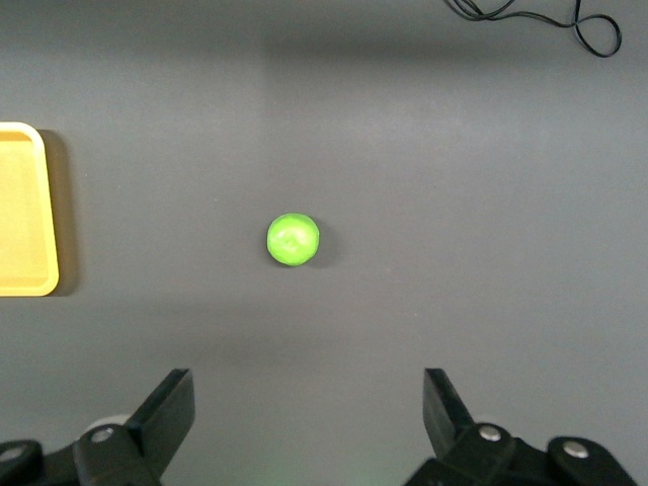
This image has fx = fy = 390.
What's the camera depth reading for the apple at pixel (294,240), in cm? No need to be exact. Digits only.
56
What's the camera depth reading for the tray at pixel (26,289), in cm? No need to be exact. Digits only.
62
What's the camera depth reading for pixel (15,256), in cm? No need to be exact. Digits only.
63
What's the camera depth reading for pixel (176,363), in cm? No need to be exact. Digits only.
66
What's the camera depth reading for pixel (325,188), in cm? No need to be exact. Digits only.
61
What's the camera depth reading for pixel (609,264), in cm? No need to be exact. Digits only.
62
Compute the depth of pixel (80,460) in camera coordinates. Measure in cm. No need to be exact. Digits only.
10
